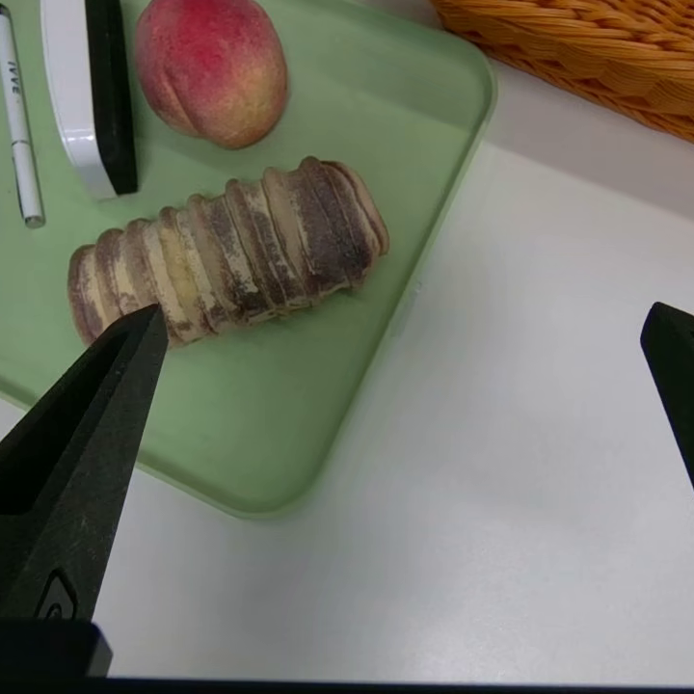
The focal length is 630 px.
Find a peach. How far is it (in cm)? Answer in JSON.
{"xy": [212, 68], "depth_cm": 27.4}
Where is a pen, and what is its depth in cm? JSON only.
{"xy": [15, 136], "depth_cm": 33.6}
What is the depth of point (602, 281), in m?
0.31
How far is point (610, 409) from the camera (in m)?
0.30
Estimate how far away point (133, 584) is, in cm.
29.7
